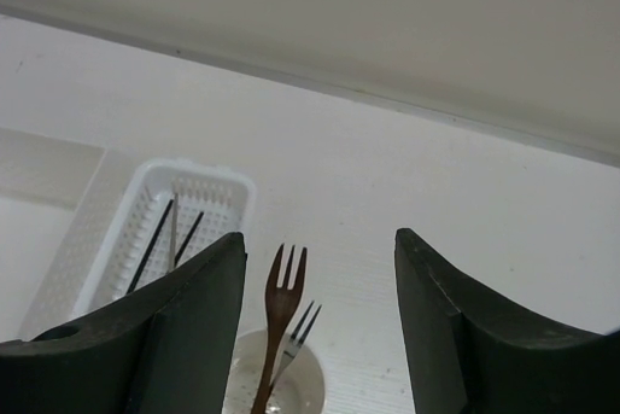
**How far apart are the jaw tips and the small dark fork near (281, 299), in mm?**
about 169 mm

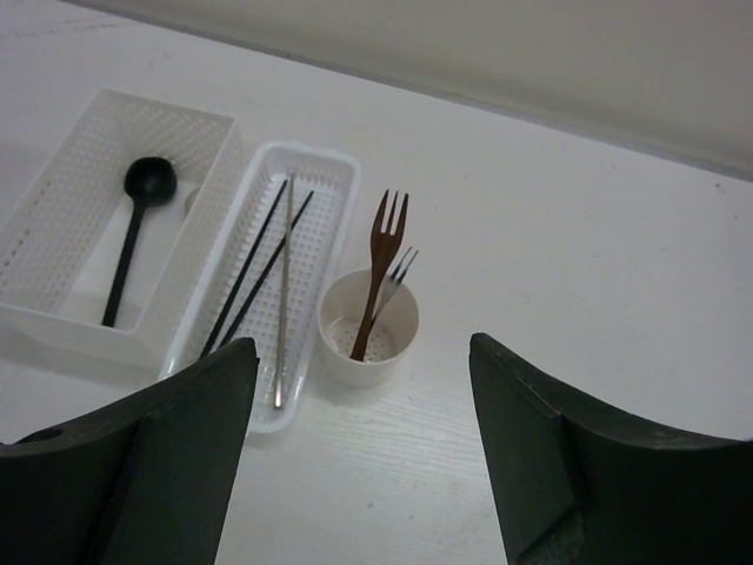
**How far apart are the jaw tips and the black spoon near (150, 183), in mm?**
about 365 mm

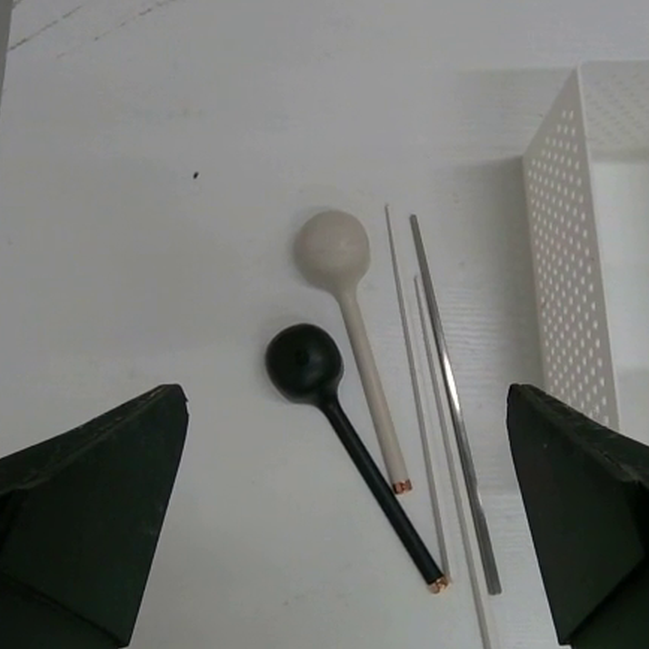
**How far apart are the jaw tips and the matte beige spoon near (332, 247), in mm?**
about 212 mm

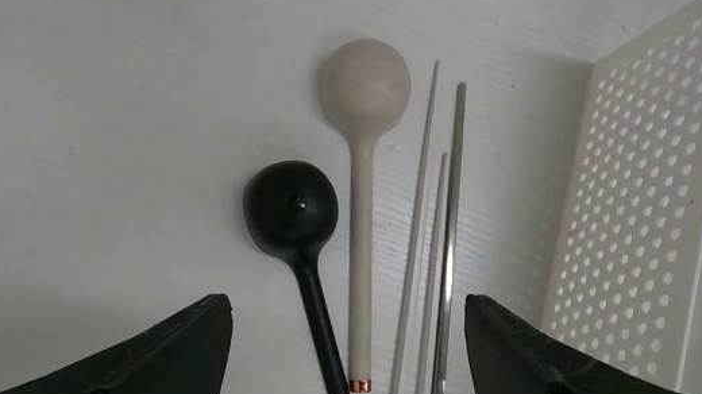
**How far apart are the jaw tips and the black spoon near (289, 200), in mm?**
about 104 mm

